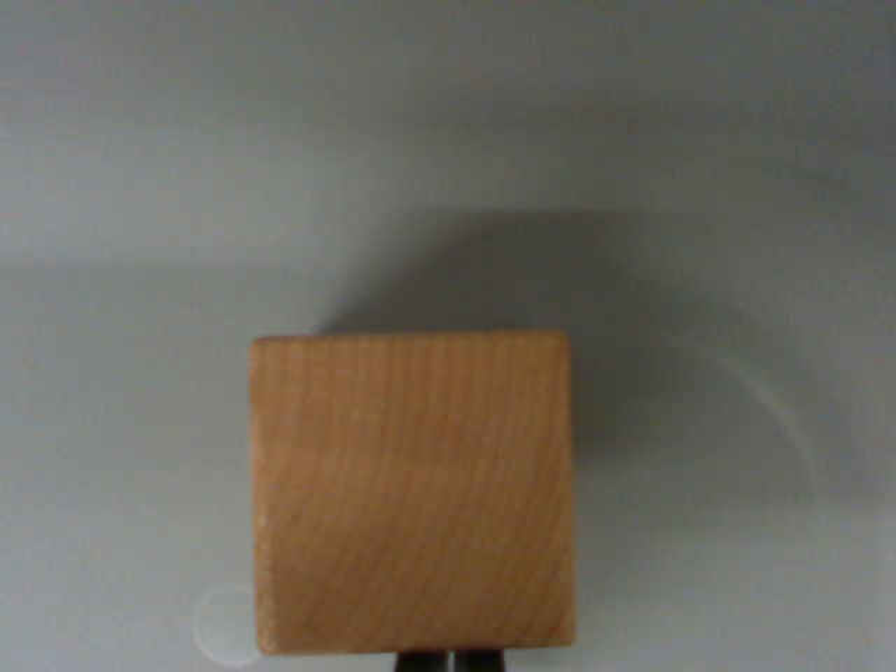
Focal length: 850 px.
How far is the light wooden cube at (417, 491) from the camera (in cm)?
11.8
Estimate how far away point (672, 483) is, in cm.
16.2
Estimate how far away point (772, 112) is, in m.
0.158
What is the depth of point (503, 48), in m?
0.157
